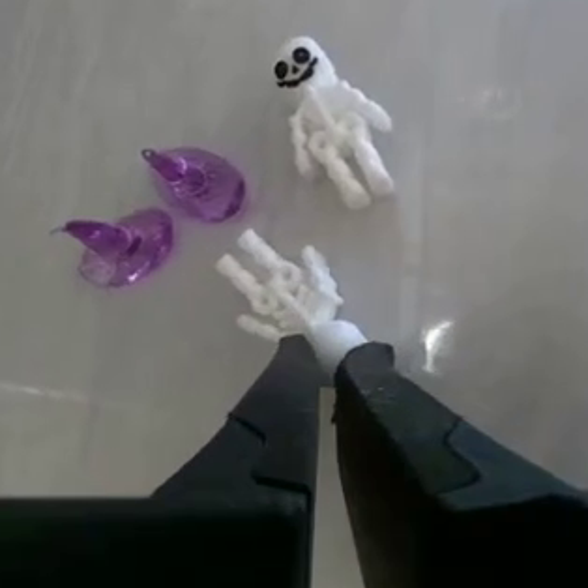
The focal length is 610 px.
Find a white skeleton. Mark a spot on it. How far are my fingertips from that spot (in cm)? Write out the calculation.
Where the fingertips would meet: at (338, 376), depth ≈ 10.9 cm
White skeleton: at (330, 126), depth ≈ 11.3 cm
Forward = object depth − fingertip depth = 11.3 − 10.9 = 0.4 cm
Right of the fingertips ≈ -0.1 cm
Down from the fingertips ≈ -4.6 cm
Distance = √(forward² + right² + down²) = √(0.4² + (-0.1)² + (-4.6)²) = 4.6 cm
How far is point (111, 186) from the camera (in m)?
0.14
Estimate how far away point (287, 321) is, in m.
0.11
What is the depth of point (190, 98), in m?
0.14
